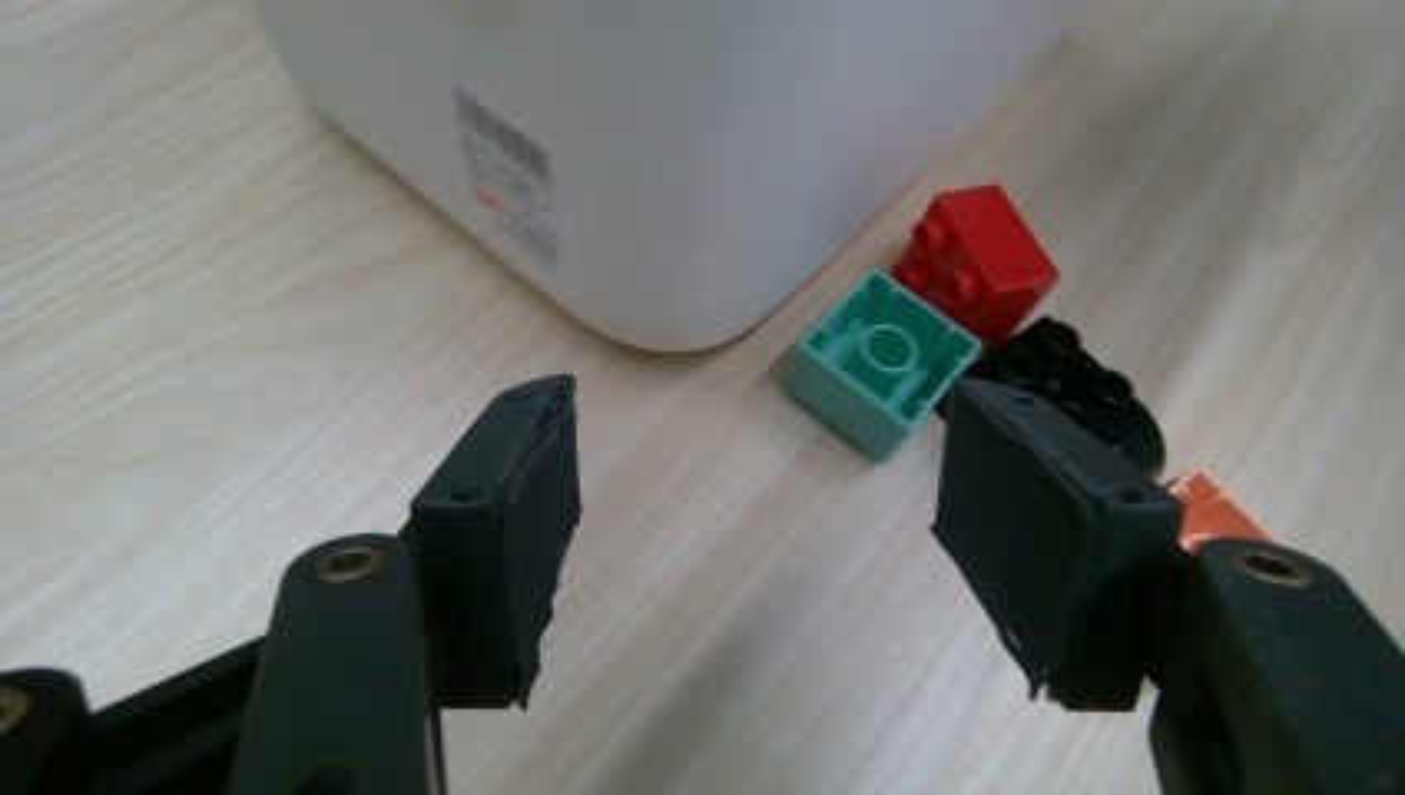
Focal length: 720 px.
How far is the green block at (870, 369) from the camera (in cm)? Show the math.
Real span: about 3.6 cm
Endpoints: (831, 421), (922, 303)
Apparent span = sqrt((922 - 831)^2 + (421 - 303)^2) = 149 px
Depth = focal length * real span / apparent span = 720 * 3.6 / 149 = 17.4 cm
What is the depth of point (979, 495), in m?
0.09
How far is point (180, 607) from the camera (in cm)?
14.3
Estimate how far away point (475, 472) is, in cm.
7.6
